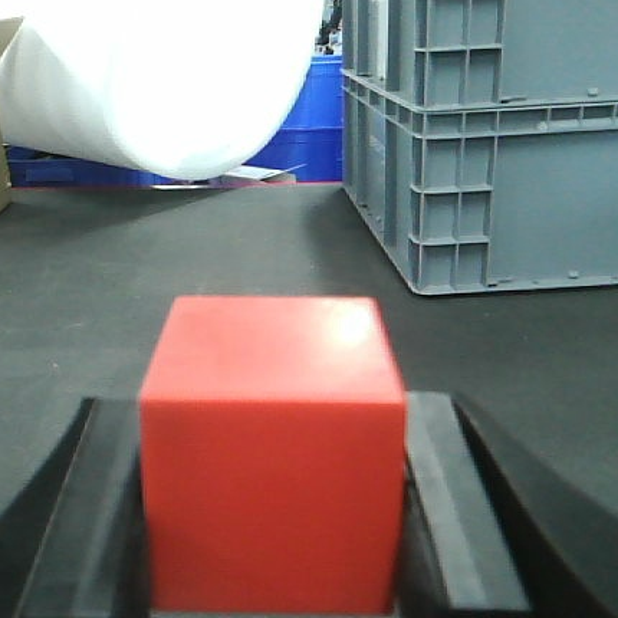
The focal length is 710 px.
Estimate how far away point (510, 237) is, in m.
0.840
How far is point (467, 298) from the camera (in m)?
0.856
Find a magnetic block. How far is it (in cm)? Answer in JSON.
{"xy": [272, 395], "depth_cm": 8.5}
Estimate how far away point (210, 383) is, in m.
0.087
